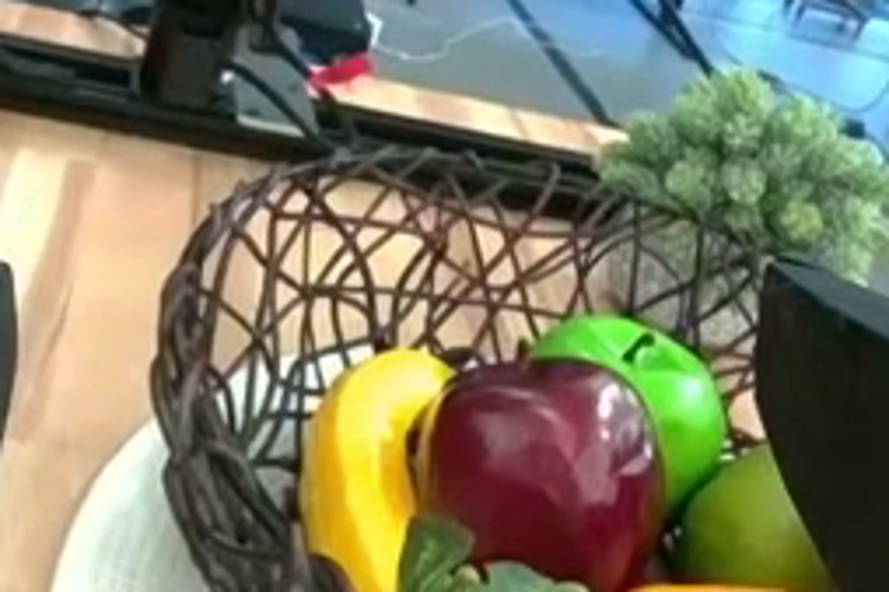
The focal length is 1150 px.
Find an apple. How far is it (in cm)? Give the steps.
Pixel: (537, 446)
Opposite edges: (423, 426), (663, 503)
Span in pixels = √((663 − 423)² + (503 − 426)²) = 252 px
Physical span ≈ 7.6 cm
Depth = focal length × physical span ÷ span in pixels = 1150 × 7.6 ÷ 252 = 34.7 cm
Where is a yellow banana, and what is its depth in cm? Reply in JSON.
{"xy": [358, 492], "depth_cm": 36.4}
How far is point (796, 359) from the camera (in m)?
0.098
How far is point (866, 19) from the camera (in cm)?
458.8
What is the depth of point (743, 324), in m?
0.547
